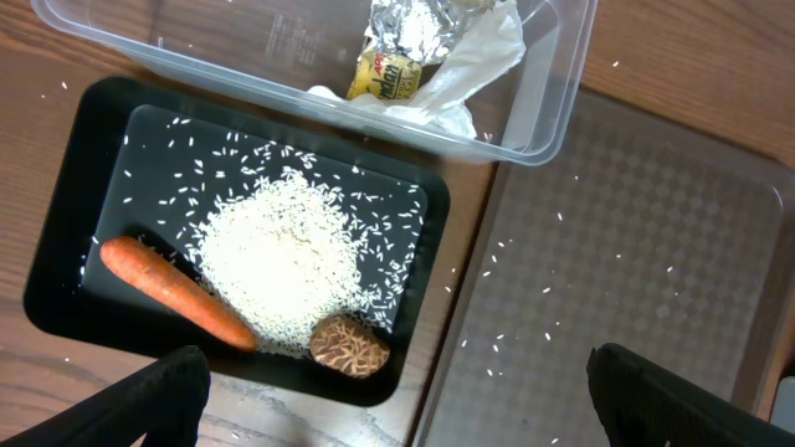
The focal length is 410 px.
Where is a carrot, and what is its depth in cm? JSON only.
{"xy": [142, 268], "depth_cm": 29.8}
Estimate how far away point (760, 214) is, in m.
0.378
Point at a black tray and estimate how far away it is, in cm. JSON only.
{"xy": [87, 308], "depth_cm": 31.8}
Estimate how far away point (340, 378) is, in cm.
33.2
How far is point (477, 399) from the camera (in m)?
0.353
